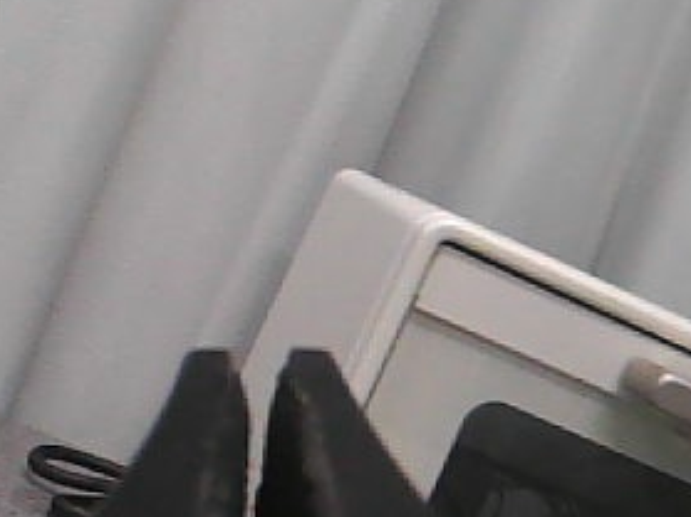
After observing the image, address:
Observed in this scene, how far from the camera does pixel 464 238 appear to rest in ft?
1.352

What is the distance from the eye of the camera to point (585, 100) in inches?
29.27

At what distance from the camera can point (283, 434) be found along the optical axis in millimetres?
98

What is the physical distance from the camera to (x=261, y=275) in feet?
2.305

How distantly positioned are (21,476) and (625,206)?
15.55 inches

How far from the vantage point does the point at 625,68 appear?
0.755 m

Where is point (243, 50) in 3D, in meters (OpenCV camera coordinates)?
(-0.058, -0.120, 0.696)

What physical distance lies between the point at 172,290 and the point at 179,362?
0.042 m

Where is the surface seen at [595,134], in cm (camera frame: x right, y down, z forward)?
(15.3, -7.6, 75.5)

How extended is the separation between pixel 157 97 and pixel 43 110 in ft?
0.218

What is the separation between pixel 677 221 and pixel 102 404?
0.358m

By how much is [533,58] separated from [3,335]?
35.0 centimetres

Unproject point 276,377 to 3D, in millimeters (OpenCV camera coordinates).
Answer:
(-6, 10, 105)

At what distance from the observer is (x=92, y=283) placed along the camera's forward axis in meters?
0.702

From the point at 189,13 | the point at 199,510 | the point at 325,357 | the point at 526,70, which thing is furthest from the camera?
the point at 526,70

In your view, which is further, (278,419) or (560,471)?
(560,471)

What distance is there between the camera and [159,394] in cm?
71.5

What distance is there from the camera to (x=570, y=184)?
75.2 centimetres

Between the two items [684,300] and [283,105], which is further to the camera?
[684,300]

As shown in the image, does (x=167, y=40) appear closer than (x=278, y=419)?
No

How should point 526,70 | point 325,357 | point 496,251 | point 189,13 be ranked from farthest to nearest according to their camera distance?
point 526,70, point 189,13, point 496,251, point 325,357

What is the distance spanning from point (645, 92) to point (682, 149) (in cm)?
4.2

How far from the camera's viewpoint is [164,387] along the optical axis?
0.715 meters
